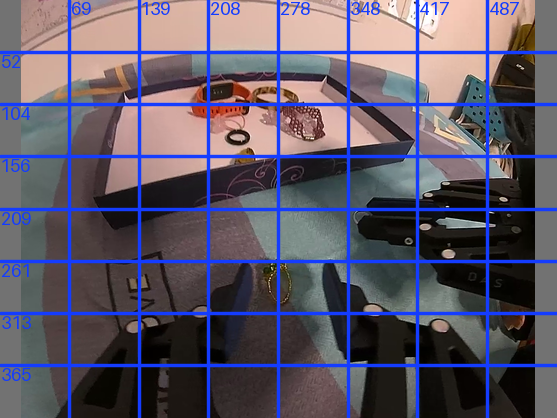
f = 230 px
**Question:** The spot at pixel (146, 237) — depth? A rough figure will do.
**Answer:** 13 cm

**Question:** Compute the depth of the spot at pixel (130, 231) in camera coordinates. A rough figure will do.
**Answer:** 13 cm

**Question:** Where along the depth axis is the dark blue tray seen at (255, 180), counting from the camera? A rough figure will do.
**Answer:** 16 cm

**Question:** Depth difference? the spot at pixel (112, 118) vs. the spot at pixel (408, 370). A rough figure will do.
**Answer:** 7 cm

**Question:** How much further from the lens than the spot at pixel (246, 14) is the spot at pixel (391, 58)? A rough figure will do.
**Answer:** 15 cm

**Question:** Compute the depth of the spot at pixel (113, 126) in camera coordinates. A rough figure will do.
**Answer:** 17 cm

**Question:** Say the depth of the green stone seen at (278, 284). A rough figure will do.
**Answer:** 13 cm

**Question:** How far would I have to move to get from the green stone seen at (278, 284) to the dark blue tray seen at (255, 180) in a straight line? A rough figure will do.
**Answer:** 7 cm

